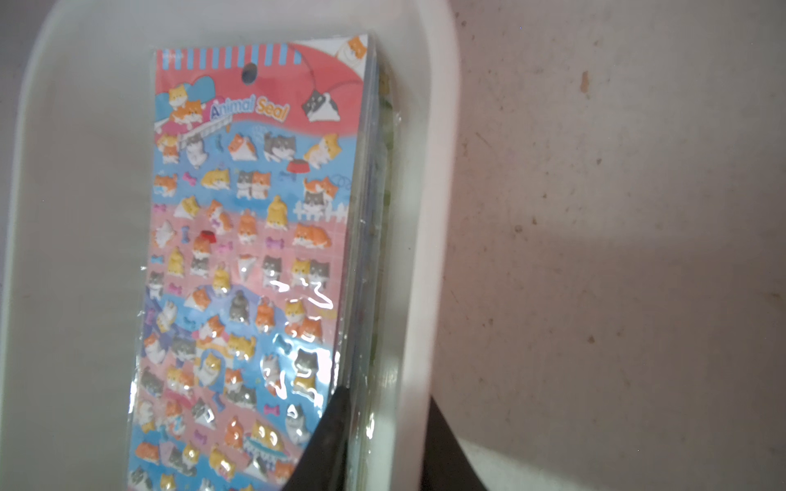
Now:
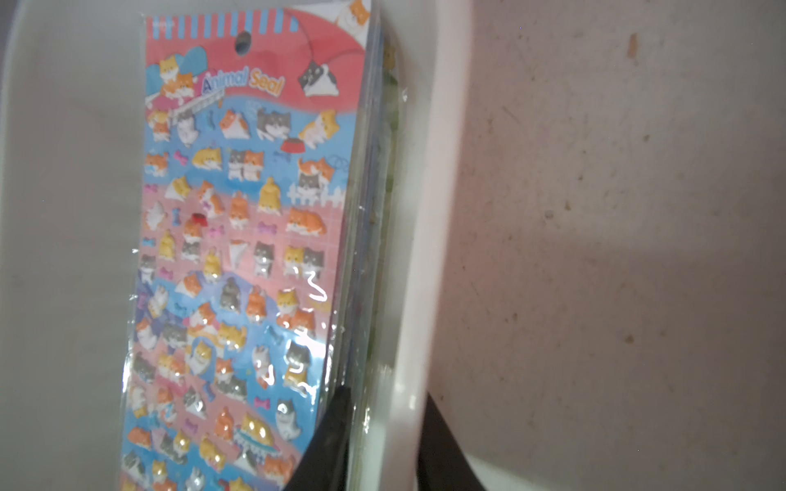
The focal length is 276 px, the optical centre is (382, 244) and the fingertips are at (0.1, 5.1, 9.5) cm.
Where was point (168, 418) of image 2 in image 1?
[177, 431]
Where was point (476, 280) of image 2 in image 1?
[456, 288]
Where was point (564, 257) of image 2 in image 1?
[532, 266]
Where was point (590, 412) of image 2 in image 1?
[559, 407]
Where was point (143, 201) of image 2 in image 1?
[152, 221]
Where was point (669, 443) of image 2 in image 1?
[627, 433]
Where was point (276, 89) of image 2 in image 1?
[282, 115]
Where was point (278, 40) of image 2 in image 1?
[283, 71]
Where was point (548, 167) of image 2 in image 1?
[516, 186]
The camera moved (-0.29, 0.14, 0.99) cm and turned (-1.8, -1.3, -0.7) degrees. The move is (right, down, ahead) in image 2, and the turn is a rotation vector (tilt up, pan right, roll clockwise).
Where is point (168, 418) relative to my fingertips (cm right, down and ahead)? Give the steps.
Same point in image 1: (177, 431)
Lens distortion: small, but non-square pixels can throw off triangulation
Depth ~ 12.0 cm
Right of the camera ~ -9.3 cm
Down from the camera ~ 7.1 cm
From the fingertips = (right, down, depth) - fingertips = (-9.3, 7.1, 12.0) - (0.1, 5.1, 9.5) = (-9.4, 2.0, 2.5) cm
Between the fingers? no
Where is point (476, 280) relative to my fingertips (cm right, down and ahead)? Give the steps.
Same point in image 1: (456, 288)
Lens distortion: small
With the camera's turn undone = (456, 288) rotated by (1.8, 1.3, 0.7) degrees = (462, 280)
Shift in x = 462 - 476 = -14 px
Pixels from centre = 462 - 382 = 80 px
Depth = (focal length * move right - pixels from centre * move ahead) / shift = (276 * (-0.29) - 80 * 0.99) / (-14) = (-80.04 - 79.2) / (-14) = -159.24 / (-14) = 11.4 cm
Right of the camera = (x - centre x) * depth / focal length = (476 - 382) * 11.4 / 276 = 3.9 cm
Down from the camera = (y - centre y) * depth / focal length = (280 - 244) * 11.4 / 276 = 1.5 cm
From the fingertips = (right, down, depth) - fingertips = (3.9, 1.5, 11.4) - (0.1, 5.1, 9.5) = (3.8, -3.6, 1.9) cm
Between the fingers? no
